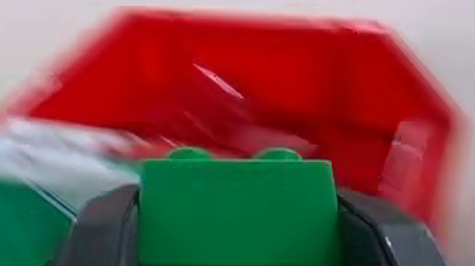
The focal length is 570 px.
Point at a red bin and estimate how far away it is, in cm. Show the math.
Pixel: (329, 88)
Edge pixels: (78, 48), (453, 139)
Apparent size = sqrt((453 - 78)^2 + (139 - 48)^2) = 386 px
True size: about 18.9 cm
Depth = focal length * true size / apparent size = 570 * 18.9 / 386 = 27.9 cm
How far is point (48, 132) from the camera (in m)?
0.23
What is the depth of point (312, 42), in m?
0.28
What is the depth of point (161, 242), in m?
0.09
